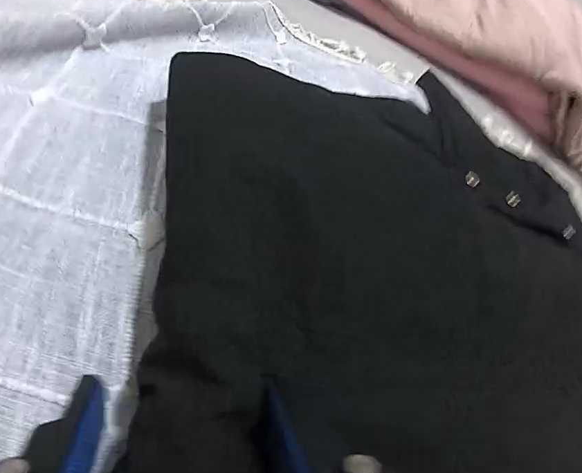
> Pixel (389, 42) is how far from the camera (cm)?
66 centimeters
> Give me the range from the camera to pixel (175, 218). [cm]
14 centimeters
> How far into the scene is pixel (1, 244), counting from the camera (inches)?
5 inches
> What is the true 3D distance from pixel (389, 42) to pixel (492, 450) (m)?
0.66 meters
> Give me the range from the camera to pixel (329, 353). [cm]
14 centimeters
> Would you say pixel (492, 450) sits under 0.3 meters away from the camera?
Yes
